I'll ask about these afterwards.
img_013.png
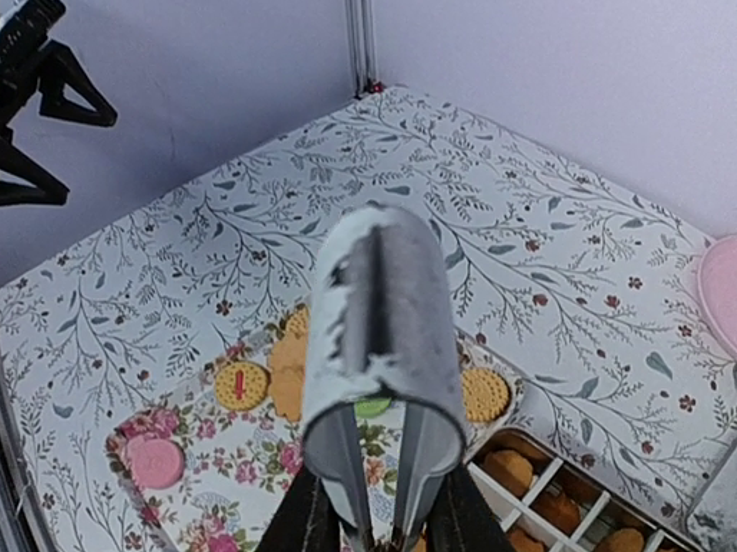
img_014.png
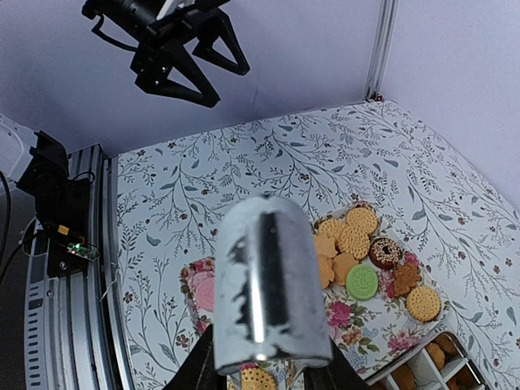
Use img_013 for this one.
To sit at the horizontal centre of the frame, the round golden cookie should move right.
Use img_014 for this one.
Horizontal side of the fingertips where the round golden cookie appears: right
